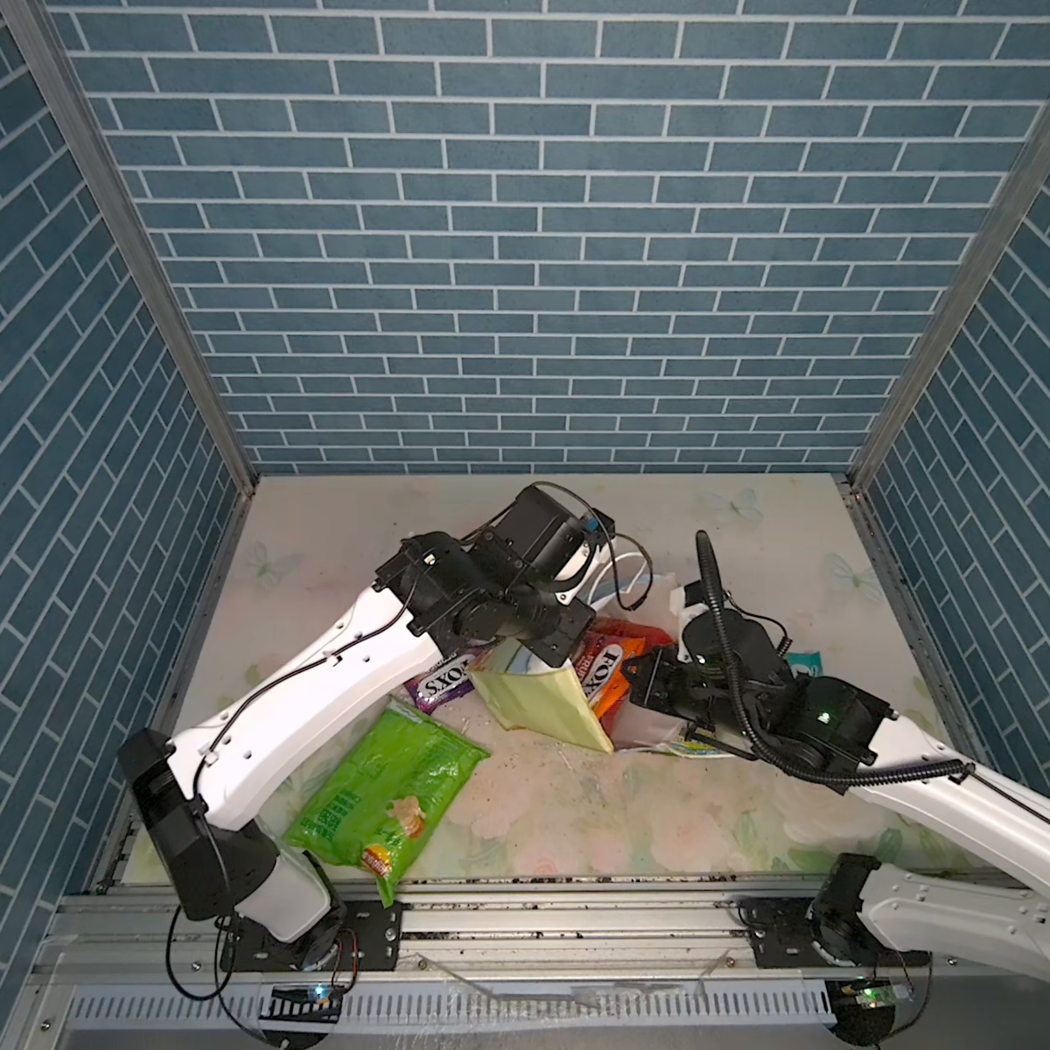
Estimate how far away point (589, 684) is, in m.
0.77
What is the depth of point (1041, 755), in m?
0.84
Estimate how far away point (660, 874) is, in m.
0.82
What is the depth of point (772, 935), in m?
0.75
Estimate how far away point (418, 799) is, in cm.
81.1
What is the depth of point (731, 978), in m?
0.73
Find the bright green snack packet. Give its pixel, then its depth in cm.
(374, 810), 80.4 cm
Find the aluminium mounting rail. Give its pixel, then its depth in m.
(480, 971), 0.737 m
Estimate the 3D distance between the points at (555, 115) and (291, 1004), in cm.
109.8
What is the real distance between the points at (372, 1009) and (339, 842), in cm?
17.7
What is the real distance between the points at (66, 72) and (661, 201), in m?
0.73
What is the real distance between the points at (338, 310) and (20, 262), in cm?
39.4
